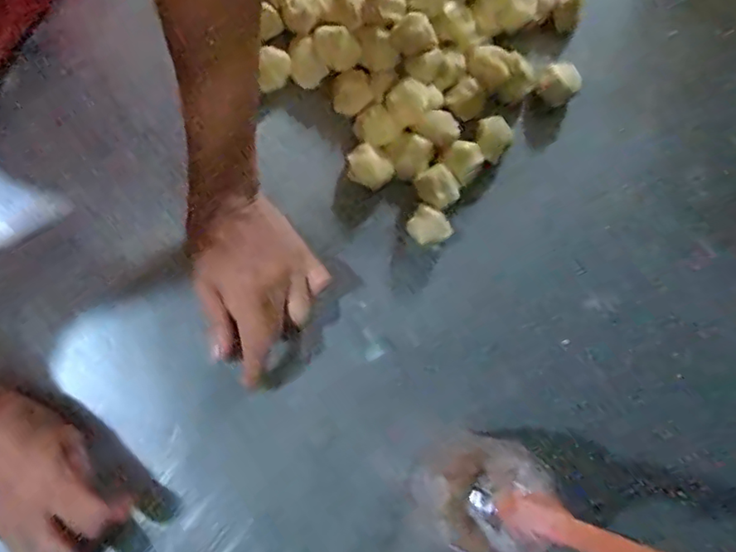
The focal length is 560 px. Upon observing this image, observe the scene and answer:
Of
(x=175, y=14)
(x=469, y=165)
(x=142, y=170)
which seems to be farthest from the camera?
(x=469, y=165)

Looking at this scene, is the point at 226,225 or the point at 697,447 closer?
the point at 226,225

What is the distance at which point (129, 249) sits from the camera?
466 millimetres

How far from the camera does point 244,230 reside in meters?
0.43

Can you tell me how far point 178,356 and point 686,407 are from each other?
0.45 metres

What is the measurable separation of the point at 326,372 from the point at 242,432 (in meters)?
0.09

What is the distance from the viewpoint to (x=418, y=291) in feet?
1.64

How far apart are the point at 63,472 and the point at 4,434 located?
5.0cm

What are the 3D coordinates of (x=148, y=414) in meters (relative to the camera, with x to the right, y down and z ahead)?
(-0.183, 0.116, 0.443)

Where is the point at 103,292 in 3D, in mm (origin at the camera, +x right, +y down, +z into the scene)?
(-230, 14, 452)

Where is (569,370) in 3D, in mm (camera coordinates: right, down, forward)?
(179, 87, 555)

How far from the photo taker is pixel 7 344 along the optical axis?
16.32 inches

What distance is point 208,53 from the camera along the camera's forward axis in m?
0.38

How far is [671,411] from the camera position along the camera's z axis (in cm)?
55.5

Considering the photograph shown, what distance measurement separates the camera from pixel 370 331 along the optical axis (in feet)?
1.60

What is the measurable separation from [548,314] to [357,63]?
29.6 centimetres

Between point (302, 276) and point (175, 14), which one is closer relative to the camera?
point (175, 14)

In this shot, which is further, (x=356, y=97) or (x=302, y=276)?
(x=356, y=97)

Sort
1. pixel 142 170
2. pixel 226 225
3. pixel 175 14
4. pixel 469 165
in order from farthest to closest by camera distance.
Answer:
pixel 469 165, pixel 142 170, pixel 226 225, pixel 175 14

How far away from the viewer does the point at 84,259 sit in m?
0.45

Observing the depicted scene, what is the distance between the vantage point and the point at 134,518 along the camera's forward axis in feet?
1.38

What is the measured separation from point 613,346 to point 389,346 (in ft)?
0.72

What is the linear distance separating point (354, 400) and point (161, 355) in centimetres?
17.0
